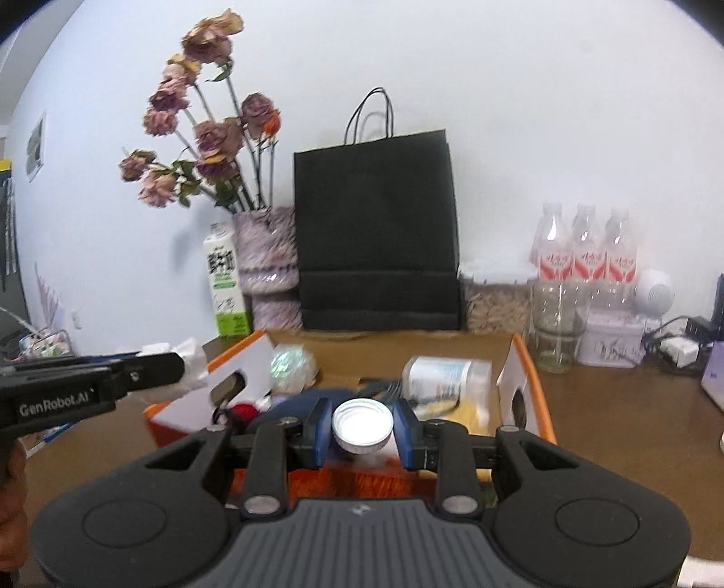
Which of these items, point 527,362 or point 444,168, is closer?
point 527,362

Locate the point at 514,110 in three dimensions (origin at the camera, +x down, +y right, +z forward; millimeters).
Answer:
(-365, 255, 440)

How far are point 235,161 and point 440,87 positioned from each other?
0.371 meters

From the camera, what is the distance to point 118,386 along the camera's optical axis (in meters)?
0.107

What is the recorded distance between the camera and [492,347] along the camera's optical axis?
14.76 inches

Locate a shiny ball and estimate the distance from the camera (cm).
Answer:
(292,362), 39.3 cm

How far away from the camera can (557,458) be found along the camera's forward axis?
0.230 feet

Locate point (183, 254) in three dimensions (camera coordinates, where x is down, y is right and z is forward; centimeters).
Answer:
(-18.9, -47.1, 78.2)

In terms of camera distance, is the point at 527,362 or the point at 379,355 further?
the point at 379,355

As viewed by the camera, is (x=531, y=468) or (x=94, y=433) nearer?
(x=531, y=468)

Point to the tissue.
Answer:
(192, 355)

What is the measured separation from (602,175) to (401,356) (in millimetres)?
465

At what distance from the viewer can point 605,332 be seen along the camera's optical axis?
1.272ft

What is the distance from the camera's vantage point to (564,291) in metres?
0.431

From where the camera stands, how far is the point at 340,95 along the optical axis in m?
0.526

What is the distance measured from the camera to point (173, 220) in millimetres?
763

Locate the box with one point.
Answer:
(527, 362)

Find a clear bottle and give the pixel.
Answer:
[446, 373]

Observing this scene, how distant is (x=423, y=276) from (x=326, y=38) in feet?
1.730

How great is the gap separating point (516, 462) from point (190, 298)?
0.906 m

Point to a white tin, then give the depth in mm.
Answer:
(613, 337), 383 mm

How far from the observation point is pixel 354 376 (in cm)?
44.2

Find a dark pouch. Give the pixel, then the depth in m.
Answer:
[290,407], 0.226 m
